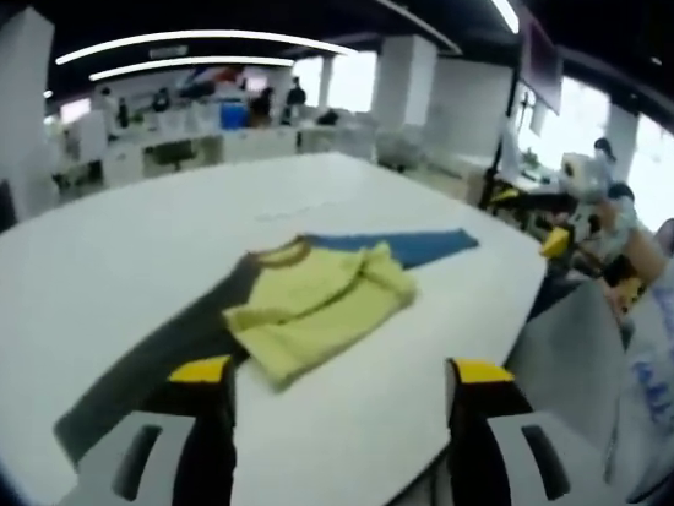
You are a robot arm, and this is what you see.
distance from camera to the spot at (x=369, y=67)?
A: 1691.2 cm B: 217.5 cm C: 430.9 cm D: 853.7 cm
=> C
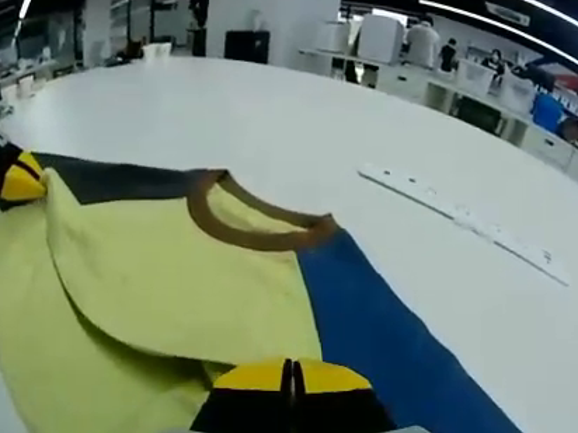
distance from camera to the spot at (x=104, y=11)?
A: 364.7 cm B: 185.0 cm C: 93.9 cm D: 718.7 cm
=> A
